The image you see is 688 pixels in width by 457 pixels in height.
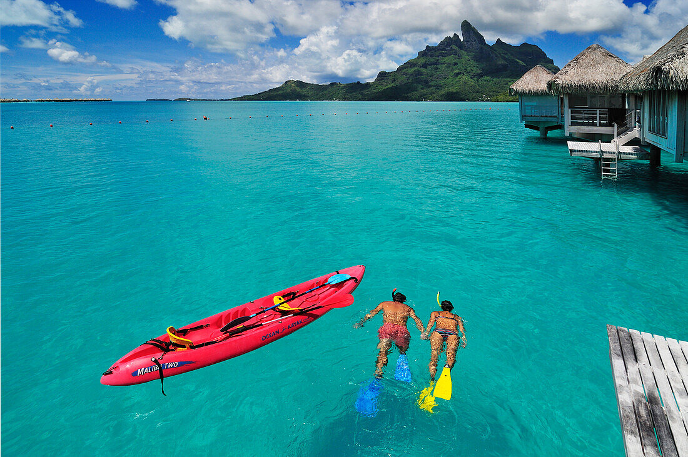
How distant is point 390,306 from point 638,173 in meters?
21.4

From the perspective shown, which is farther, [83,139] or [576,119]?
[83,139]

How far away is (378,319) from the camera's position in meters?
9.56

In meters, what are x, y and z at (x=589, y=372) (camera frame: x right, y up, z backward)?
(5.02, -2.94, -7.69)

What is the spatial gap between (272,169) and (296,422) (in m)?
22.9

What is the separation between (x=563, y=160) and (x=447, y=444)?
89.1ft

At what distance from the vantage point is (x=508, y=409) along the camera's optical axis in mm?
7027

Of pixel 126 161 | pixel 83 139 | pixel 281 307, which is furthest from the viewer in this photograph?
pixel 83 139

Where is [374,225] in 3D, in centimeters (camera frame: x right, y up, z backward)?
(130, 13, -1616)

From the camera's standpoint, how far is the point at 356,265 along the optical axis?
493 inches

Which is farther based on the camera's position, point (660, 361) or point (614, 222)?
point (614, 222)

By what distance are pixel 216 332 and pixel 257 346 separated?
966mm

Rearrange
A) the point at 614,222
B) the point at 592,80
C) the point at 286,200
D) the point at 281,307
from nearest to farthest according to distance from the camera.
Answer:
1. the point at 281,307
2. the point at 614,222
3. the point at 286,200
4. the point at 592,80

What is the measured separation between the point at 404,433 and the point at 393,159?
2668 centimetres

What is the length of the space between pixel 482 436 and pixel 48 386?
8.83 m

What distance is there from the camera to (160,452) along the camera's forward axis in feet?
21.4

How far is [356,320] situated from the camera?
9641 mm

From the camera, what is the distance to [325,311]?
9.66m

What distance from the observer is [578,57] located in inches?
1098

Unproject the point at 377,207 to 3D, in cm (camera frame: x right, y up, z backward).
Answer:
(165, 105, -1856)

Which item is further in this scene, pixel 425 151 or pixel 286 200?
pixel 425 151

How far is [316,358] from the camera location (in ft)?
27.8

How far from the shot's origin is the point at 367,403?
6.99 metres
